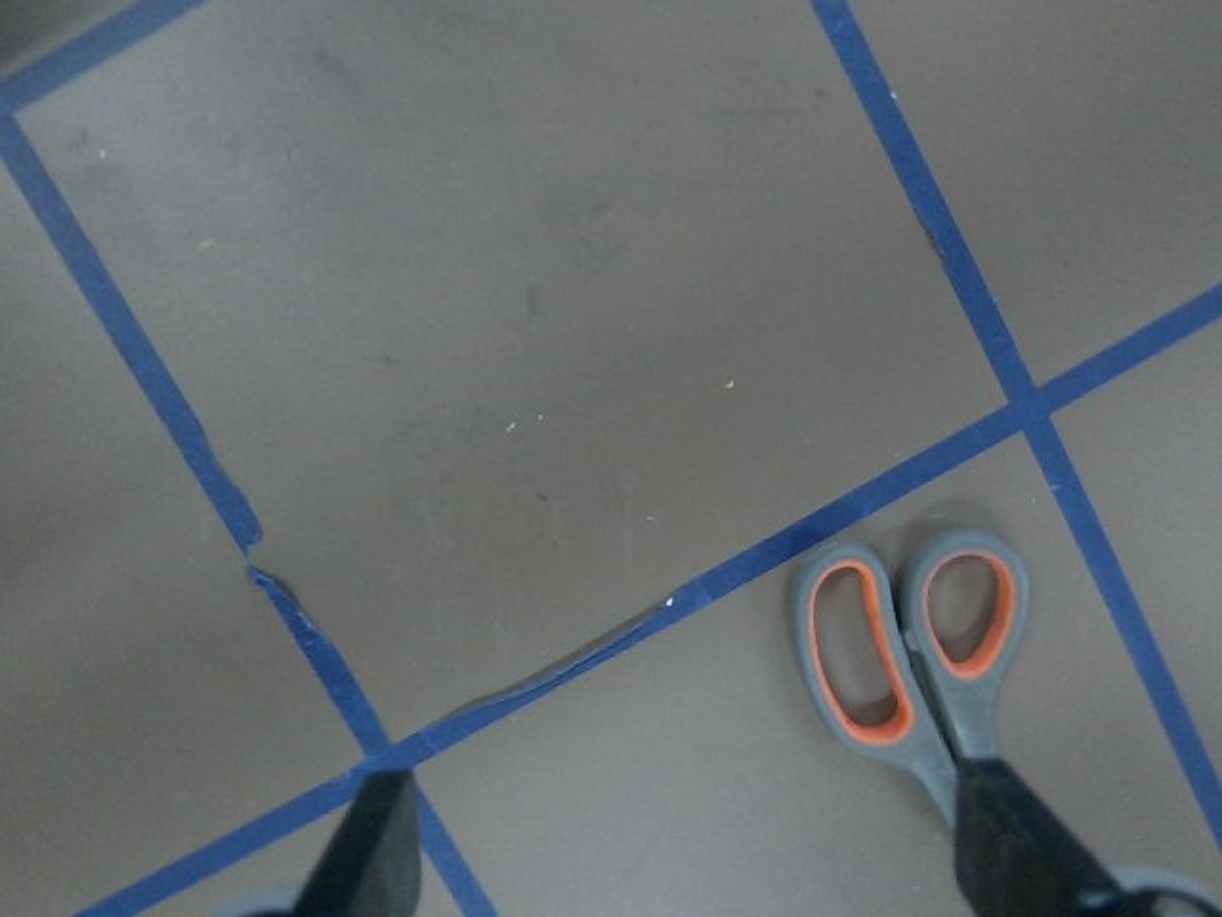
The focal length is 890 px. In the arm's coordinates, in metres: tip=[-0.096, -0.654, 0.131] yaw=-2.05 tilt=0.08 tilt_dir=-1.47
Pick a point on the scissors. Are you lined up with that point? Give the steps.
Scissors: at (940, 721)
Spot straight below the gripper: (630, 616)
Error right in the picture ≈ 0.101 m
Error up in the picture ≈ -0.038 m
Picture right, in the arm's axes = (cos(yaw), sin(yaw)) = (cos(-2.05), sin(-2.05)) = (-0.461, -0.887)
Picture up, in the arm's axes = (-sin(yaw), cos(yaw)) = (0.887, -0.461)
Move = error right × picture right + error up × picture up = 0.101 × (-0.461, -0.887) + (-0.038) × (0.887, -0.461) = (-0.080, -0.072) m
Target = tip + move = (-0.096, -0.654) + (-0.080, -0.072) = (-0.176, -0.726) m
Distance to move = √((-0.080)² + (-0.072)²) = 0.108 m
Lined up (within 0.02 m)? 0.108 ≥ 0.02, so no
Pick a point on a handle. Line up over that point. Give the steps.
Handle: at (961, 686)
Spot straight below the gripper: (630, 616)
Error right in the picture ≈ 0.105 m
Error up in the picture ≈ -0.024 m
Picture right, in the arm's axes = (cos(yaw), sin(yaw)) = (cos(-2.05), sin(-2.05)) = (-0.461, -0.887)
Picture up, in the arm's axes = (-sin(yaw), cos(yaw)) = (0.887, -0.461)
Move = error right × picture right + error up × picture up = 0.105 × (-0.461, -0.887) + (-0.024) × (0.887, -0.461) = (-0.070, -0.082) m
Target = tip + move = (-0.096, -0.654) + (-0.070, -0.082) = (-0.166, -0.736) m
Distance to move = √((-0.070)² + (-0.082)²) = 0.108 m
Lined up before the move (within 0.02 m)? 0.108 ≥ 0.02, so no
